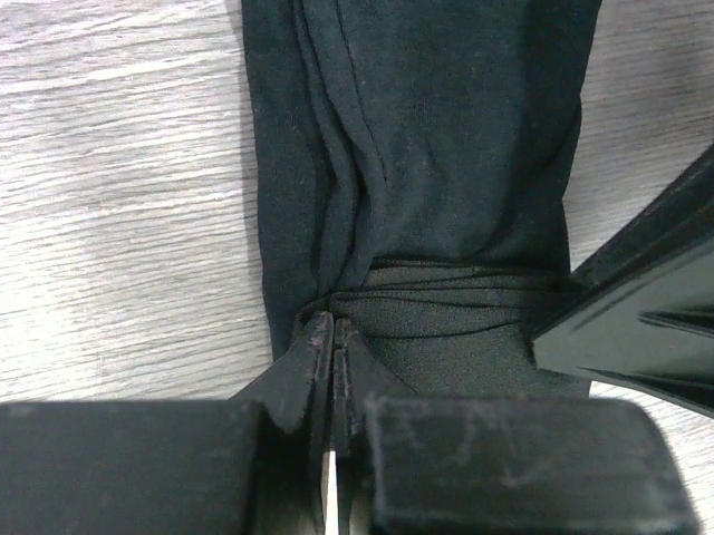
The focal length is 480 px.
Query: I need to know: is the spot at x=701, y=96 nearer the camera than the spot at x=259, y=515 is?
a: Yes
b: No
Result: b
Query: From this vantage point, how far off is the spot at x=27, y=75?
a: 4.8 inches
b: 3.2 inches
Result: a
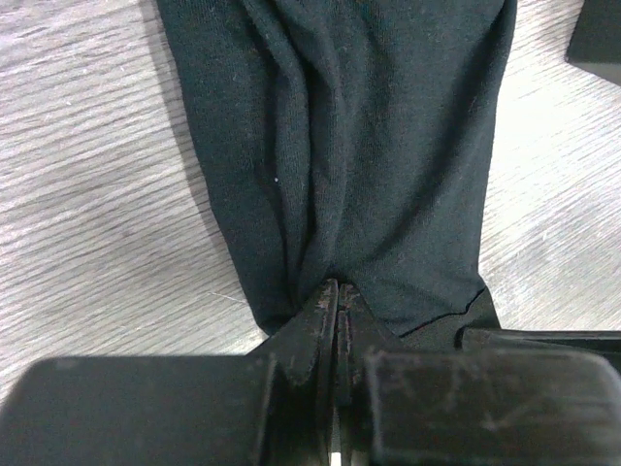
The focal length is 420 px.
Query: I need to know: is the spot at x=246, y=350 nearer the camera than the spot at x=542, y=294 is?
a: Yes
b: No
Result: a
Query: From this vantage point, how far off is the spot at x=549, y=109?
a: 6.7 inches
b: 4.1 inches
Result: a
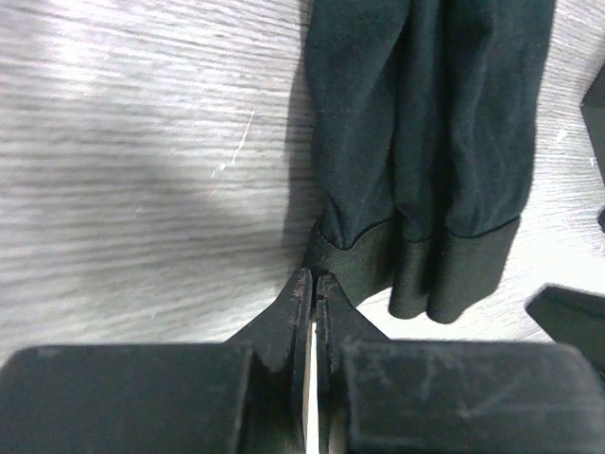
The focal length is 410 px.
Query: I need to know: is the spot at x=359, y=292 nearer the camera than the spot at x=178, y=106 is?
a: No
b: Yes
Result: a
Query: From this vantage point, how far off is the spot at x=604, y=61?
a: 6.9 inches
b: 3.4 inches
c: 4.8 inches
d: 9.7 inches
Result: d
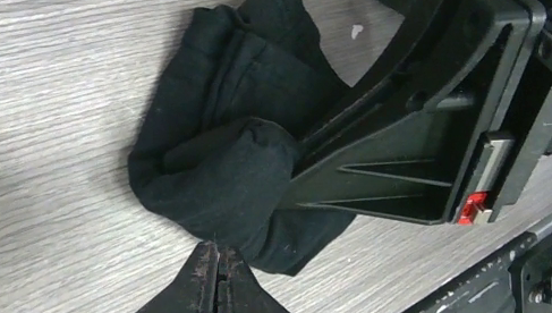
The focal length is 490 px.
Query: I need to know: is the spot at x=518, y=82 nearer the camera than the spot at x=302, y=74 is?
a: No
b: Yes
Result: b
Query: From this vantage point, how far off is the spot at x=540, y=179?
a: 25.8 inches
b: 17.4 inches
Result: b
